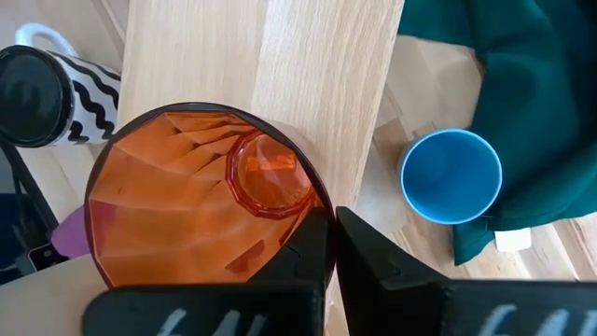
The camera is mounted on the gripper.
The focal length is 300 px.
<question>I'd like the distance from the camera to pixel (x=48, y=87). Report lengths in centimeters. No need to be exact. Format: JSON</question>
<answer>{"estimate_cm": 30}</answer>
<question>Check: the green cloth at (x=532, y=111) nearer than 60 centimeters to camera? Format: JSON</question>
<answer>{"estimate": true}</answer>
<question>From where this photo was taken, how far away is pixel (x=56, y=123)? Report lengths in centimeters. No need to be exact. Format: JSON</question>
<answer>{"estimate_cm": 30}</answer>
